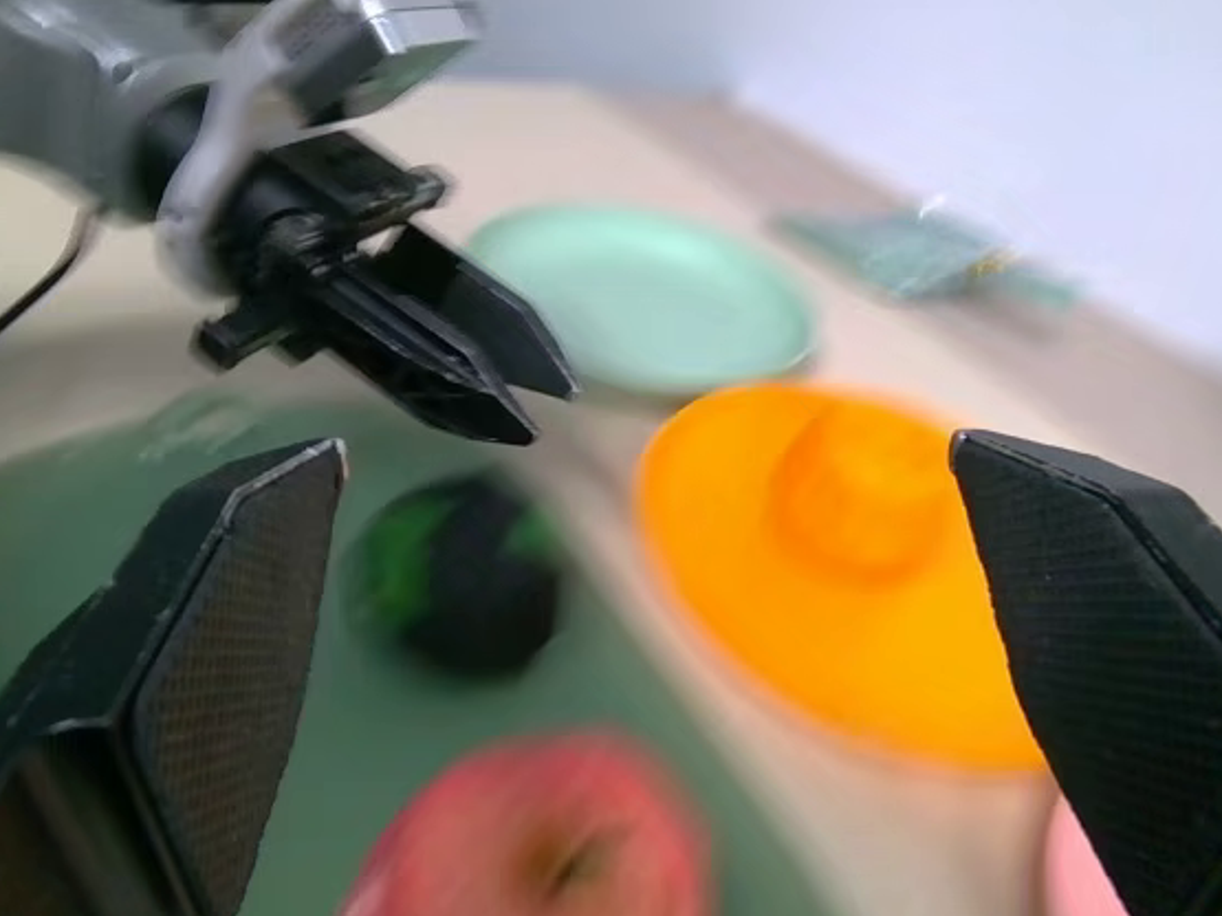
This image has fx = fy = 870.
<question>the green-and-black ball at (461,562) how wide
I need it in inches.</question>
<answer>2.4 inches</answer>
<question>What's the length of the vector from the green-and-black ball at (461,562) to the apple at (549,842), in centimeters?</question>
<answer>8.6 centimeters</answer>
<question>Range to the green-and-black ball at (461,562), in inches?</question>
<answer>9.2 inches</answer>
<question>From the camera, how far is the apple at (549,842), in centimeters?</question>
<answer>16.1 centimeters</answer>
